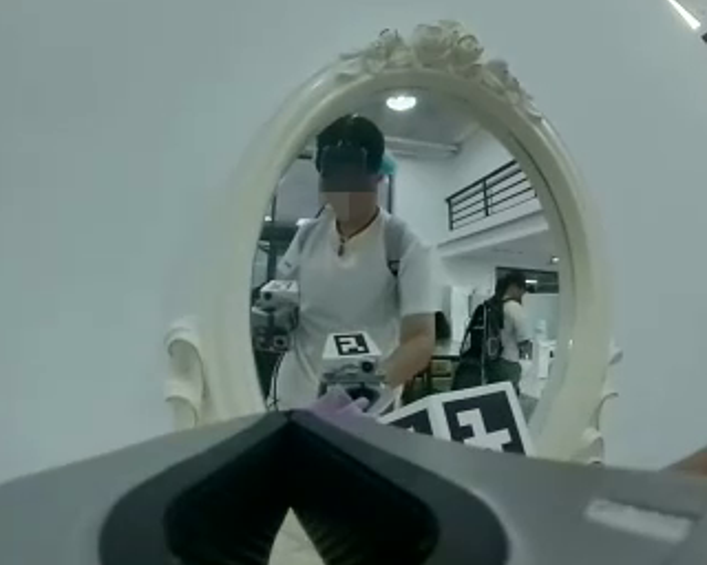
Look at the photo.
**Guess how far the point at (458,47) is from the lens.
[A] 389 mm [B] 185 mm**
A

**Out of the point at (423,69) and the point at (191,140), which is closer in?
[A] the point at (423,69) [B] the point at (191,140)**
B

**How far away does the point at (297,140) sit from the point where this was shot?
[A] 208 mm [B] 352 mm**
B

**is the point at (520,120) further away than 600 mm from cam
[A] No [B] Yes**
A

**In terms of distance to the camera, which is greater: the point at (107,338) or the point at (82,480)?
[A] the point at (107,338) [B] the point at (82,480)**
A

